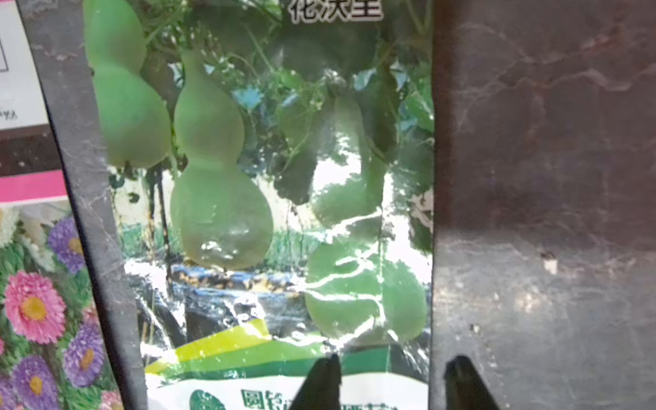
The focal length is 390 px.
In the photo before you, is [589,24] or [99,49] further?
[99,49]

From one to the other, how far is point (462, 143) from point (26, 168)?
0.532ft

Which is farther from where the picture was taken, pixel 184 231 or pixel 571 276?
pixel 184 231

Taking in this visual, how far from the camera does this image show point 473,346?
0.436ft

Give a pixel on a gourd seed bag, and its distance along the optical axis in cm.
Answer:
(260, 181), 13.7 cm

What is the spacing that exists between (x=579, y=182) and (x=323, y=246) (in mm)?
84

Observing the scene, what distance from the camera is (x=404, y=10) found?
97 mm

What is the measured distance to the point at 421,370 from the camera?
140 mm

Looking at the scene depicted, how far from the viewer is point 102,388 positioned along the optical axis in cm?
18.9

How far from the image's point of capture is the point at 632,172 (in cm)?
10.0

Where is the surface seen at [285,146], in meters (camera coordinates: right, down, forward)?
(-0.013, -0.018, 0.129)

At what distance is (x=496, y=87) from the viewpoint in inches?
4.10

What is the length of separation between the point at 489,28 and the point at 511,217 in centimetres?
5.4

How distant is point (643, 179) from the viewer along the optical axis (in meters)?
0.099

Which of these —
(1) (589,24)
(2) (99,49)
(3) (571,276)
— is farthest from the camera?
(2) (99,49)

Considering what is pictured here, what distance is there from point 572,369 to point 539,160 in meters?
0.068

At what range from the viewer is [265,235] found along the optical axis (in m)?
0.143

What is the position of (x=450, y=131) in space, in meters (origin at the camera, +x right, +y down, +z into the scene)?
(0.038, -0.021, 0.112)
